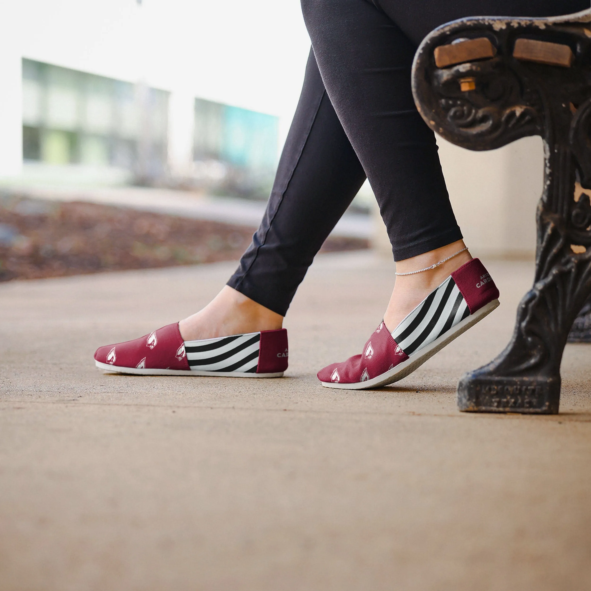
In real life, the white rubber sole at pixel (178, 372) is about 24 centimetres long.
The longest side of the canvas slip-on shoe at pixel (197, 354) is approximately 25 centimetres.
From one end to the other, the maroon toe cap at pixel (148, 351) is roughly 12 centimetres.
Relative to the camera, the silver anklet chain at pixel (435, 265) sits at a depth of 122 centimetres.
